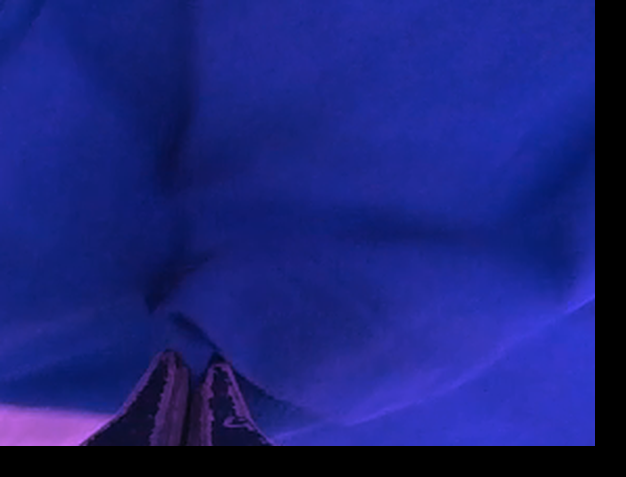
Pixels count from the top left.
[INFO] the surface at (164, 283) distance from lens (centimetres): 17.4
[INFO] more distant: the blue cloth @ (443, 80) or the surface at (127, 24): blue cloth @ (443, 80)
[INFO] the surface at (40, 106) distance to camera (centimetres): 14.7
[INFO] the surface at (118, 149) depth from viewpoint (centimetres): 15.7
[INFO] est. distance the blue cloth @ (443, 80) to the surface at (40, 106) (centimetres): 8.3
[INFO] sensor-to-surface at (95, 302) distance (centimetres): 16.4
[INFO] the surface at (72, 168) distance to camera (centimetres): 15.1
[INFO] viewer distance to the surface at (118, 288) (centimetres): 16.6
